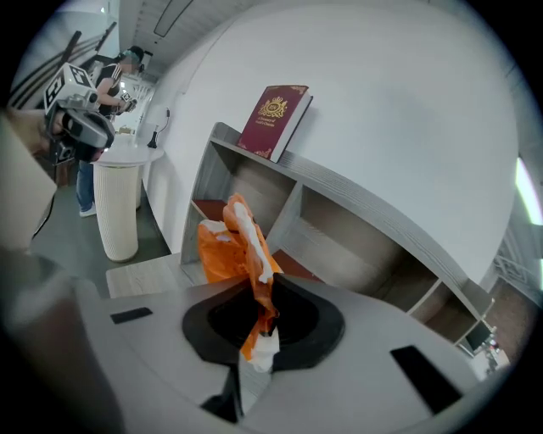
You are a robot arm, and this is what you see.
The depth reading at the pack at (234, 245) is 0.13 meters.
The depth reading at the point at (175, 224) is 0.78 meters.
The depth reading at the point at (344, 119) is 0.27 meters.
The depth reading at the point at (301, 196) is 0.25 meters.
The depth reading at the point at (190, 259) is 0.54 meters.
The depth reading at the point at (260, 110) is 0.32 meters.
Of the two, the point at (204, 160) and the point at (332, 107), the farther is the point at (204, 160).
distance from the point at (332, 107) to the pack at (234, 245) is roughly 0.42 meters
